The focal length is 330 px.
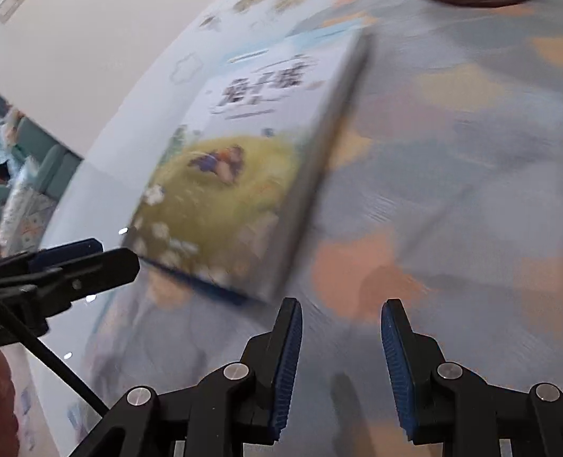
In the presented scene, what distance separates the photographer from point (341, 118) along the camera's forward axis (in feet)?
0.663

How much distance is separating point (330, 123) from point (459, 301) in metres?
0.134

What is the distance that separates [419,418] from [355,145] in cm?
15.7

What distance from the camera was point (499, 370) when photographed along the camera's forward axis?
4.02 inches

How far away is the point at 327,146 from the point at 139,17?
1.355 m

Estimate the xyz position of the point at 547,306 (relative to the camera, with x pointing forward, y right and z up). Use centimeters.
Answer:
(10.0, 10.9, -3.4)

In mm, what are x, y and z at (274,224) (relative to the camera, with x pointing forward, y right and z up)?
(179, -4, 2)

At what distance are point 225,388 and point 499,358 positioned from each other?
10.8 cm

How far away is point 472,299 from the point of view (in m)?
0.120

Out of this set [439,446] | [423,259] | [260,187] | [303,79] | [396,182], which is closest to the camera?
[439,446]

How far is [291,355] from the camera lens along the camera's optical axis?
0.298 feet

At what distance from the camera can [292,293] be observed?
167mm

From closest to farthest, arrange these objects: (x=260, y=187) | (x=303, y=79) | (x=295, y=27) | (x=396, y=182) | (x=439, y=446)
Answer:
(x=439, y=446) → (x=396, y=182) → (x=260, y=187) → (x=303, y=79) → (x=295, y=27)

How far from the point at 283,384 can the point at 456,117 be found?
164 mm

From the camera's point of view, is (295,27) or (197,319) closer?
(197,319)

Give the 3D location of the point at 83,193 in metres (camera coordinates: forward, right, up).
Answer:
(0.422, -0.300, 0.050)

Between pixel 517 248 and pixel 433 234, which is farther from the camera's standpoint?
pixel 433 234

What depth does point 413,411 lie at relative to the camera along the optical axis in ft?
0.213

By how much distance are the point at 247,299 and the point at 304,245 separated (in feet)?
0.147

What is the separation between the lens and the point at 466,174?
0.143 meters

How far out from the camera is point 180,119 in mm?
336

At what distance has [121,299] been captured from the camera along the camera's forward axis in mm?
249
